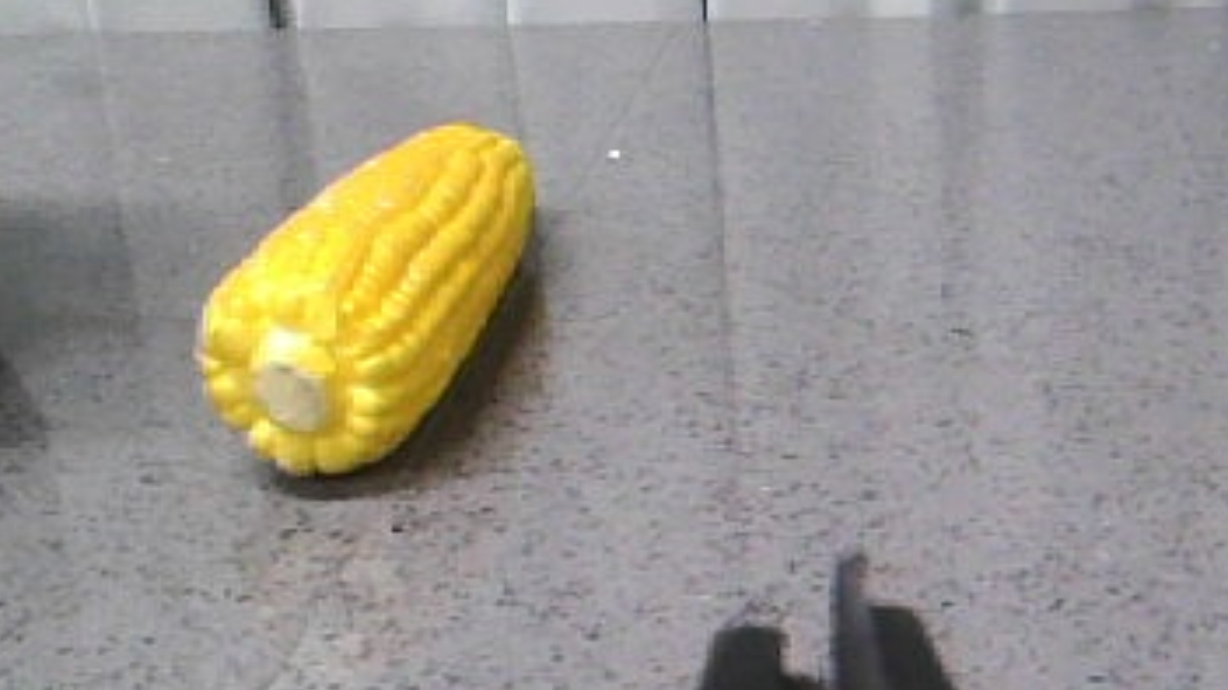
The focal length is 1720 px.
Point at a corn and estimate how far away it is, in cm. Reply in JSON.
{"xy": [337, 334], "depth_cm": 35.8}
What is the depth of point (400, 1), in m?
0.796
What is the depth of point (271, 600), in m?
0.332
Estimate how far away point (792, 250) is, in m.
0.499
